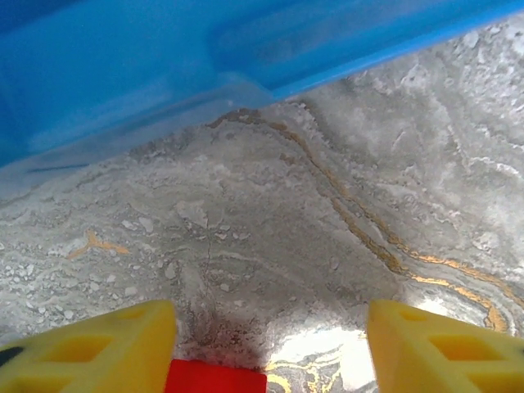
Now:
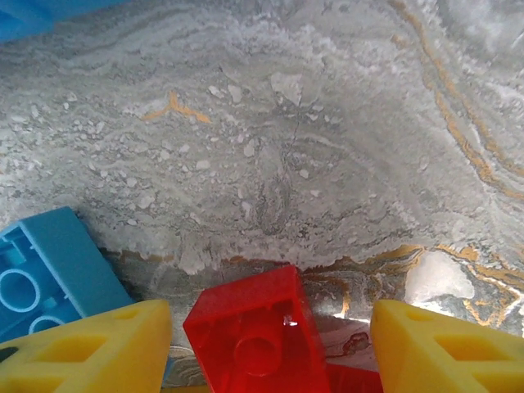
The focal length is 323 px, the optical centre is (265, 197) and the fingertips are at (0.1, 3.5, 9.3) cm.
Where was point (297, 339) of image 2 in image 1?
out of view
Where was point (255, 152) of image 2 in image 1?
[176, 274]
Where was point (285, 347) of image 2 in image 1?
out of view
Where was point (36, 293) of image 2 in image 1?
out of view
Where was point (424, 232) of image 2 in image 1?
[348, 324]
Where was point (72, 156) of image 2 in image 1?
[9, 298]
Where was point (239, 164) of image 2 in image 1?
[163, 286]
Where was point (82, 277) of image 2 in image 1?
out of view
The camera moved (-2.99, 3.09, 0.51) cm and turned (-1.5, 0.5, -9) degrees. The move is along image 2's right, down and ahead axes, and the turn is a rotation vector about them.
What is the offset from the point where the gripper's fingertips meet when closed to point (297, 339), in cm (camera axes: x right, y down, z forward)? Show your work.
Match in image 1: out of view, so can't triangulate
Estimated depth ≈ 9.1 cm
Right of the camera = (x - centre x) * depth / focal length = (297 - 265) * 9.1 / 323 = 0.9 cm
Down from the camera = (y - centre y) * depth / focal length = (339 - 197) * 9.1 / 323 = 4.0 cm
Offset = (right, down, depth) - fingertips = (0.9, 4.0, 9.1) - (0.1, 3.5, 9.3) = (0.8, 0.5, -0.2) cm
Between the fingers? yes
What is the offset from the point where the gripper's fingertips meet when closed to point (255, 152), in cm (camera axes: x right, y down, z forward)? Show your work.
Match in image 1: (176, 274)
Lens distortion: small
Without the rotation = (176, 274) rotated by (1.5, -0.5, 9) degrees = (163, 250)
Parallax in y = 250 - 152 = 98 px
Pixels from centre = 250 - 197 = 53 px
Depth = (focal length * move down - pixels from centre * move ahead) / parallax = (323 * 3.09 - 53 * 0.51) / 98 = (998.07 - 27.03) / 98 = 971.04 / 98 = 9.9 cm
Right of the camera = (x - centre x) * depth / focal length = (255 - 265) * 9.9 / 323 = -0.3 cm
Down from the camera = (y - centre y) * depth / focal length = (152 - 197) * 9.9 / 323 = -1.4 cm
Offset = (right, down, depth) - fingertips = (-0.3, -1.4, 9.9) - (0.1, 3.5, 9.3) = (-0.4, -4.9, 0.6) cm
Between the fingers? no
